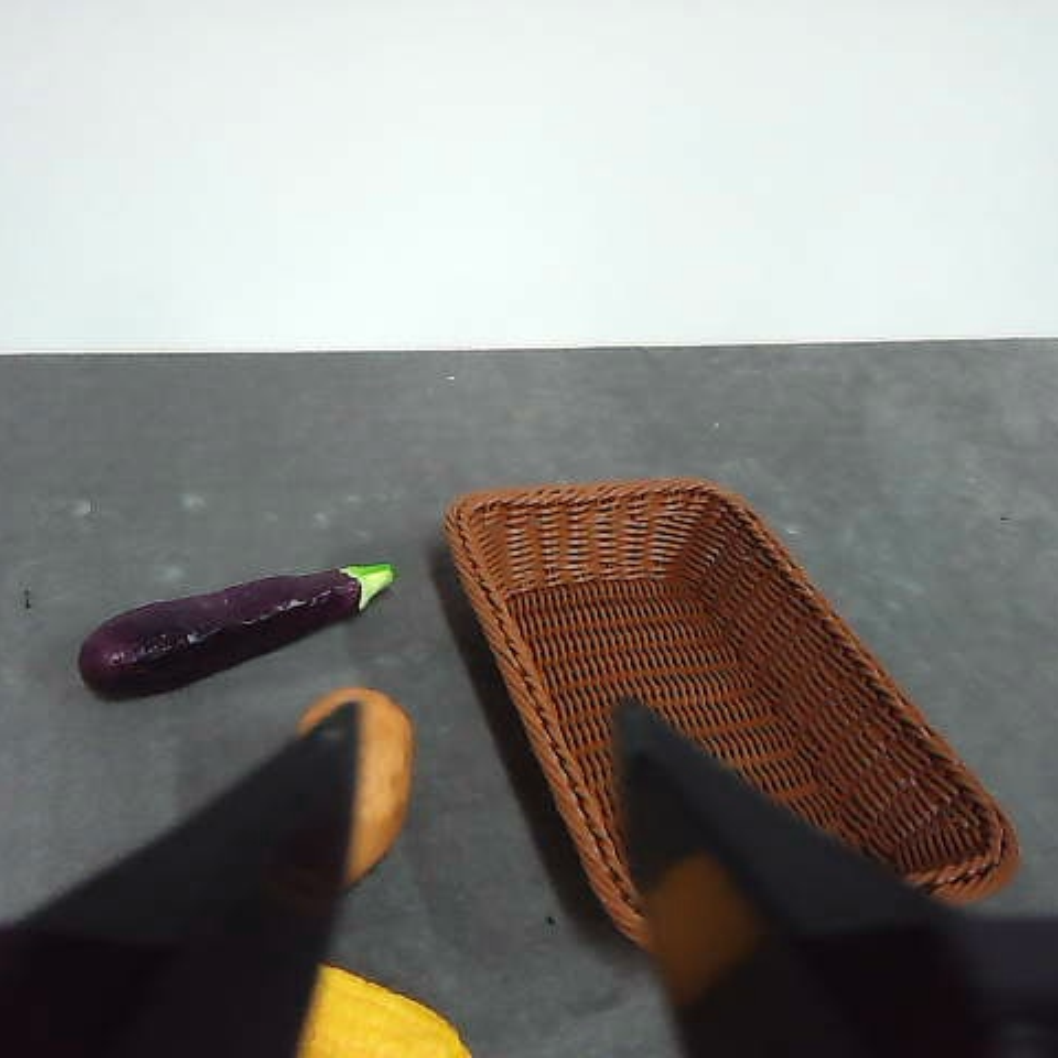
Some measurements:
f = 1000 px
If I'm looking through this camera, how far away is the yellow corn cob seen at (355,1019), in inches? About 13.9 inches.
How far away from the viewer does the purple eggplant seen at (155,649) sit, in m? About 0.486 meters.
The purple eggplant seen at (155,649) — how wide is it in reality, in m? About 0.038 meters.
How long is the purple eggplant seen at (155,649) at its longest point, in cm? About 16.2 centimeters.
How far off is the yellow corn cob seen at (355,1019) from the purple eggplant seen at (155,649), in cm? About 21.0 centimeters.
